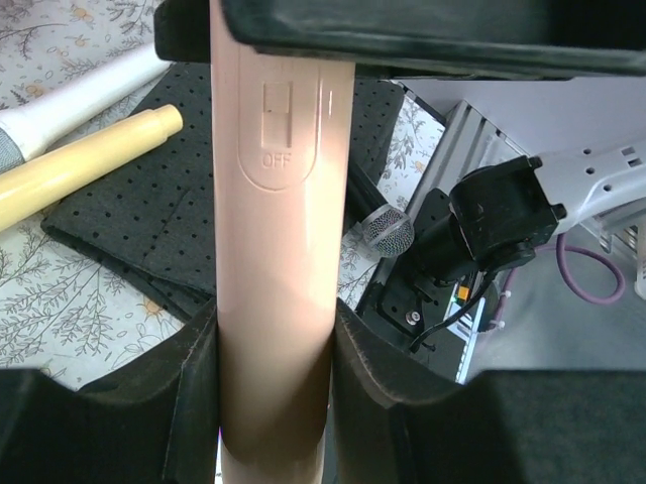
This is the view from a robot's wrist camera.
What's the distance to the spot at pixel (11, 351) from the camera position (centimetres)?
Roughly 28 centimetres
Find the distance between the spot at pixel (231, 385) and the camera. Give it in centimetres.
Roughly 11 centimetres
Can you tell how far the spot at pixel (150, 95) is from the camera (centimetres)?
Roughly 40 centimetres
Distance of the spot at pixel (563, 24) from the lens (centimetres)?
Roughly 7 centimetres
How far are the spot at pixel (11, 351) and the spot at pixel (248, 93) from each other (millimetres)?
Roughly 292 millimetres
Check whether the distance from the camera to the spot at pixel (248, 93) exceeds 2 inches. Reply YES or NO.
YES
